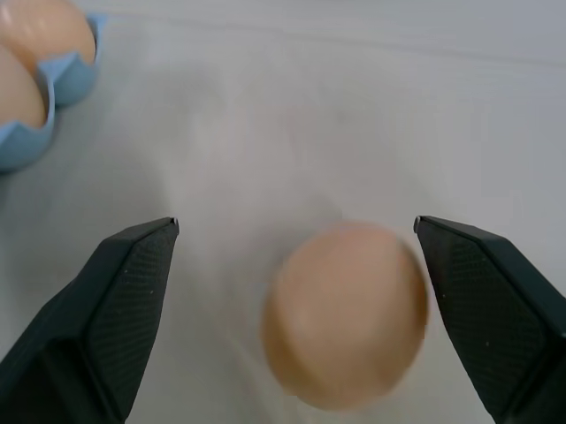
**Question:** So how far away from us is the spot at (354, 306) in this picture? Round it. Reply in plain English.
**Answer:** Roughly 8 centimeters from the viewpoint.

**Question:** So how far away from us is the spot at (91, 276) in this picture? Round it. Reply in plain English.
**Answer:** Roughly 6 centimeters from the viewpoint.

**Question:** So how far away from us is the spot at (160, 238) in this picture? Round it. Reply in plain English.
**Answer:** Roughly 9 centimeters from the viewpoint.

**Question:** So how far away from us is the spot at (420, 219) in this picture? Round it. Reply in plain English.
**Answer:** Roughly 10 centimeters from the viewpoint.

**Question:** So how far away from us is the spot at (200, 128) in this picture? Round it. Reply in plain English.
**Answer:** Roughly 17 centimeters from the viewpoint.

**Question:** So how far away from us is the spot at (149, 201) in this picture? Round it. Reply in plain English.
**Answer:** Roughly 15 centimeters from the viewpoint.

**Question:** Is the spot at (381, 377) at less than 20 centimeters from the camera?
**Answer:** Yes.

